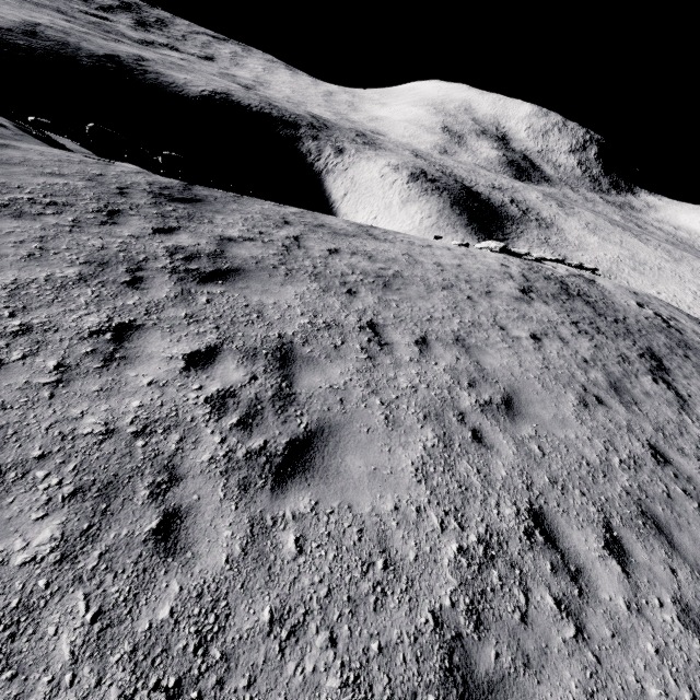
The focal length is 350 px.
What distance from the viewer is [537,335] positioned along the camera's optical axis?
9.45 m

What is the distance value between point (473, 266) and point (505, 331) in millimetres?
5056

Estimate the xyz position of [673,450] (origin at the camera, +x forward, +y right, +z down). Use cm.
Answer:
(679, 627, 194)

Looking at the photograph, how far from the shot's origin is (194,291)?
5.88 meters

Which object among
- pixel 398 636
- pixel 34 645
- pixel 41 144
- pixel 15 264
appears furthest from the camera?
pixel 41 144

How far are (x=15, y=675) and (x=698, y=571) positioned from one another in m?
6.94

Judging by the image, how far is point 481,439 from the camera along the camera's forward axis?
17.1 ft

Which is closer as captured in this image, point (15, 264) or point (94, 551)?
point (94, 551)

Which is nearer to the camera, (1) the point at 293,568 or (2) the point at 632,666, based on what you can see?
(1) the point at 293,568

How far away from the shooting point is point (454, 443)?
16.2 ft

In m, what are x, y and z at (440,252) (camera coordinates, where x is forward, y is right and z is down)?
(13.85, 3.57, -3.87)

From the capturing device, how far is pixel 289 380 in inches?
193

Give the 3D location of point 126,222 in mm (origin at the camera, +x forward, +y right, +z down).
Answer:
(7055, -4508, -2568)

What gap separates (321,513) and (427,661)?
4.67 ft

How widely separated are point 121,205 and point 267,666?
8682 millimetres

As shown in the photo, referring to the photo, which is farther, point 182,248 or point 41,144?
point 41,144

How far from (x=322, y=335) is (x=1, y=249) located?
4.87 meters

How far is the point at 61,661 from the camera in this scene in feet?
7.15

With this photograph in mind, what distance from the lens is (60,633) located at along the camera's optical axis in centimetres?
227

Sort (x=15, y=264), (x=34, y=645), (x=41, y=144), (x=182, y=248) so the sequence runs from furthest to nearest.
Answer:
(x=41, y=144)
(x=182, y=248)
(x=15, y=264)
(x=34, y=645)

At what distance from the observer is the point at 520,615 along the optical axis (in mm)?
3318

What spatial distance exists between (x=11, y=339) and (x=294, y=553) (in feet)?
12.9

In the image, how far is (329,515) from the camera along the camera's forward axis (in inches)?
138
